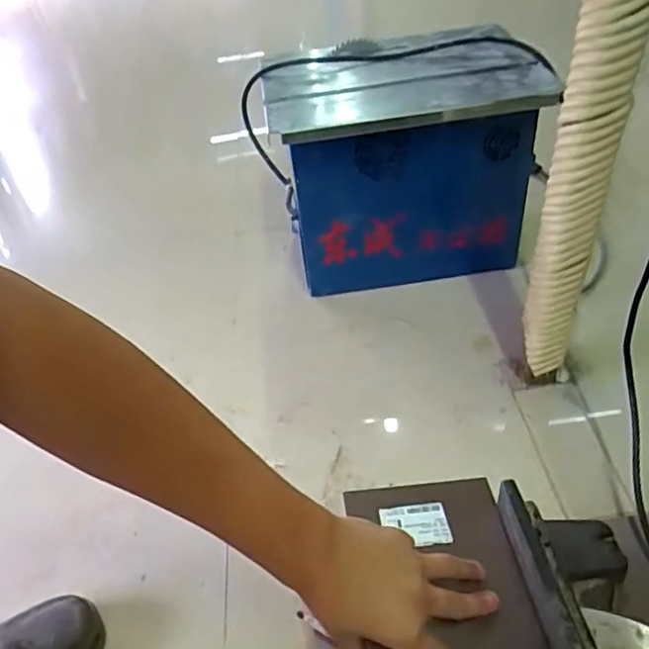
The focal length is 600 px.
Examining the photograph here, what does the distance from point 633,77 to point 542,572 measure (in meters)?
0.439

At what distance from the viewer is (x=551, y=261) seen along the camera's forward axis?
68.6 centimetres

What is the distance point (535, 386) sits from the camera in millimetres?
821

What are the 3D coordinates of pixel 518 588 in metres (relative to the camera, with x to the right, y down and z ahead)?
(0.162, 0.220, 0.502)

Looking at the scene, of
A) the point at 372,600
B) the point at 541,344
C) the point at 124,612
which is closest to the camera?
the point at 372,600

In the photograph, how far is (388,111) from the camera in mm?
766

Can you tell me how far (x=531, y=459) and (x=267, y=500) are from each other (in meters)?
0.448

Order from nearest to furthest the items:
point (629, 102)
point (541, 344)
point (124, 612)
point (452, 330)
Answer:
point (629, 102) → point (124, 612) → point (541, 344) → point (452, 330)

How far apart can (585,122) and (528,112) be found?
260 millimetres

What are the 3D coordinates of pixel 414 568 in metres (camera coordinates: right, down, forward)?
(0.066, 0.180, 0.446)

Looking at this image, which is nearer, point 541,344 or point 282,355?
point 541,344

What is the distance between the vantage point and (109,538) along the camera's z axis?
0.707 m

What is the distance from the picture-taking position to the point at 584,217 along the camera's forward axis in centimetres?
64.4

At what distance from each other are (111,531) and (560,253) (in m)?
0.611

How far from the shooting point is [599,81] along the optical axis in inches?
21.74

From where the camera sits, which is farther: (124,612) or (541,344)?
(541,344)

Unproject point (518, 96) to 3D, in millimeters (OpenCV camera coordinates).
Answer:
(256, -300, 793)

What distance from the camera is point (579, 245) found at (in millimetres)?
664

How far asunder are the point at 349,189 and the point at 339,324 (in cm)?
20.5

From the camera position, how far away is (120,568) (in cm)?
68.5

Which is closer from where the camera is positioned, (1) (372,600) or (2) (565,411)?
(1) (372,600)

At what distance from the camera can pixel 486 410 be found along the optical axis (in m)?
0.805

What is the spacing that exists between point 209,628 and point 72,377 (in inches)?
15.64
